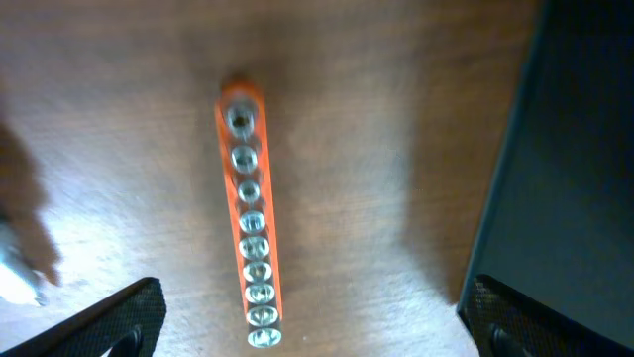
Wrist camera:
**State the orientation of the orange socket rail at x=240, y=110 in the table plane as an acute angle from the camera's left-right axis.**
90 deg

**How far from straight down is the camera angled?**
32 deg

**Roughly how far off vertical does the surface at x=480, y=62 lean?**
90 deg

